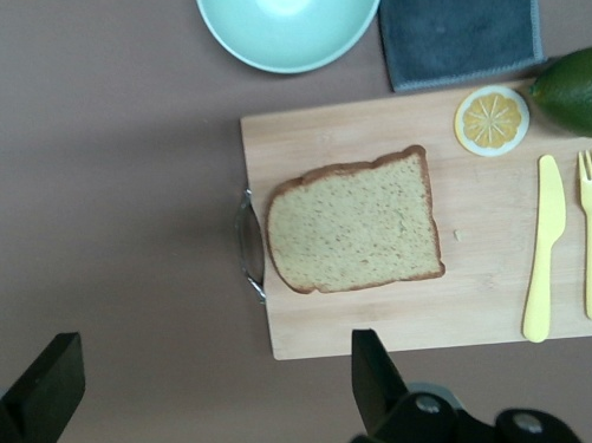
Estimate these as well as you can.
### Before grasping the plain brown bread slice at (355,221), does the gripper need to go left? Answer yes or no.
No

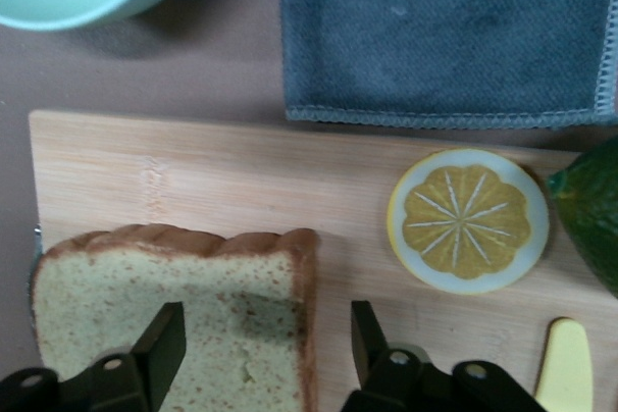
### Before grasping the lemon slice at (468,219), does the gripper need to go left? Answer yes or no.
No

